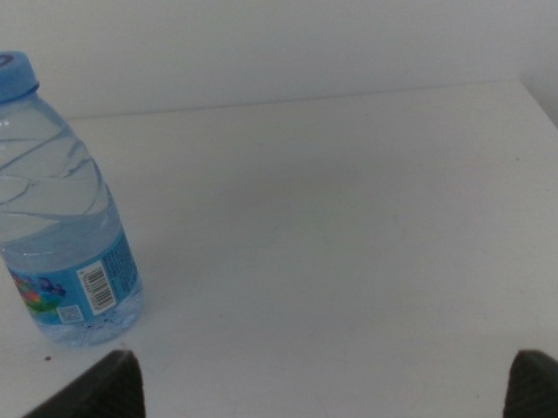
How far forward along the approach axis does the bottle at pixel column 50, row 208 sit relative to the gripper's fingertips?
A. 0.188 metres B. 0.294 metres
A. 0.188 metres
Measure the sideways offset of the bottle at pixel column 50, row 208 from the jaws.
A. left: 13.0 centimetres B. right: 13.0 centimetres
A. left: 13.0 centimetres
